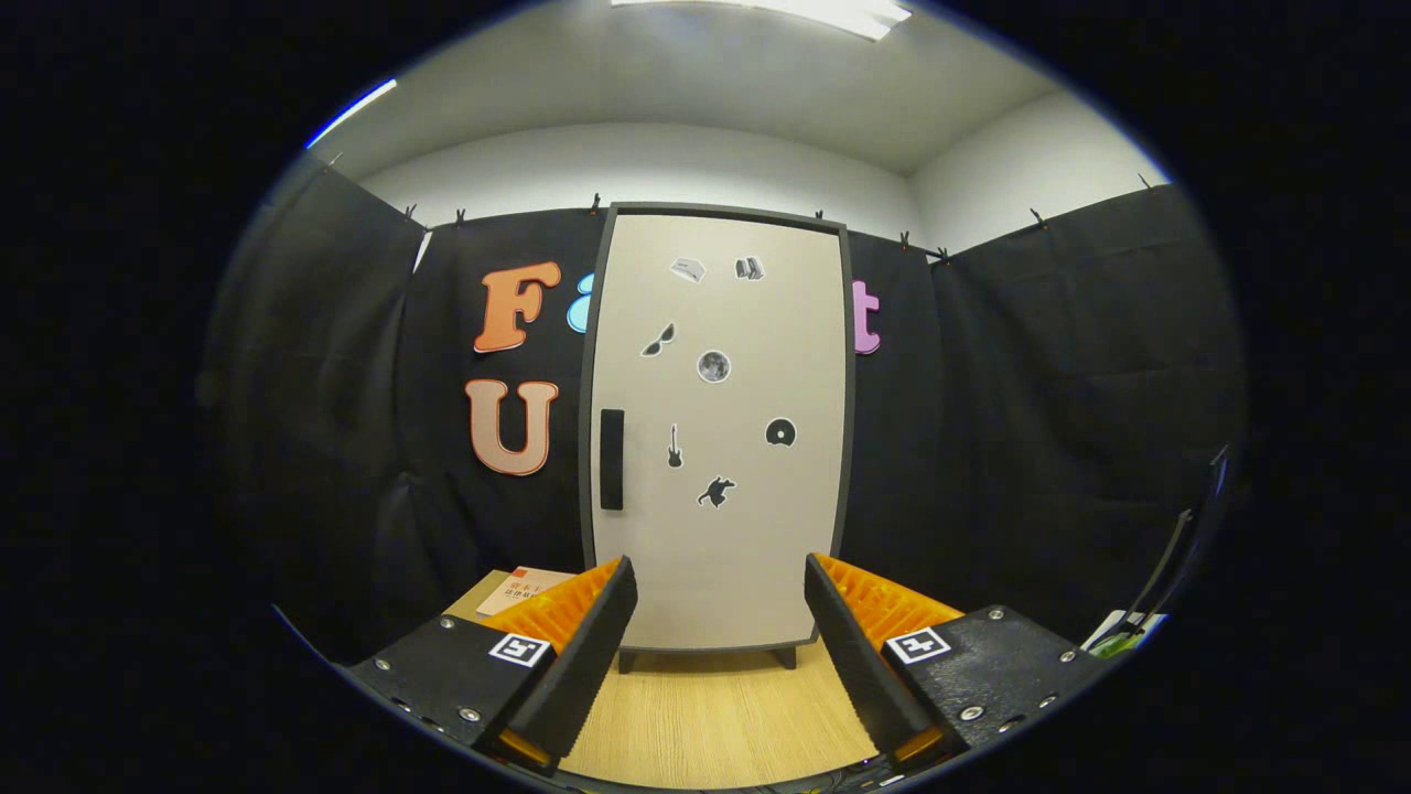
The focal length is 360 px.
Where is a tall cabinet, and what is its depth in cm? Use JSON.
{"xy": [722, 441], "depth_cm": 45.1}
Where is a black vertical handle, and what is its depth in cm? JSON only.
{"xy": [612, 459], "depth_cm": 42.2}
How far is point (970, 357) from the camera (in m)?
0.927
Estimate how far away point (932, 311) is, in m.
1.068
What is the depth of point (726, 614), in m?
0.457
